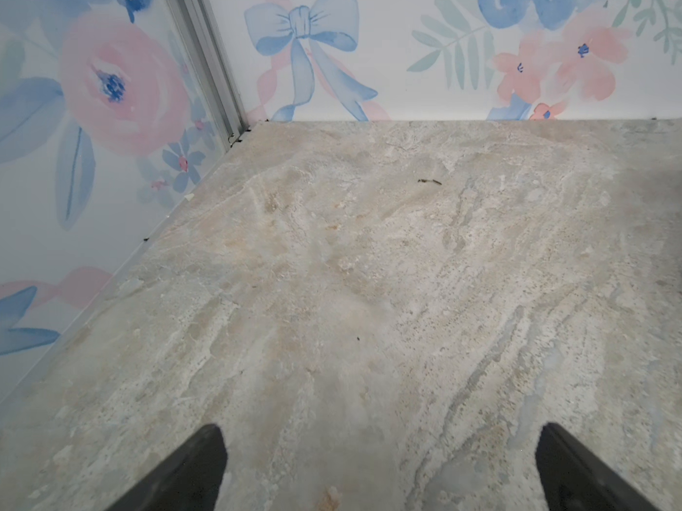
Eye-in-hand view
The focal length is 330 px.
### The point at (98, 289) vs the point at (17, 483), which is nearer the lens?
point at (17, 483)

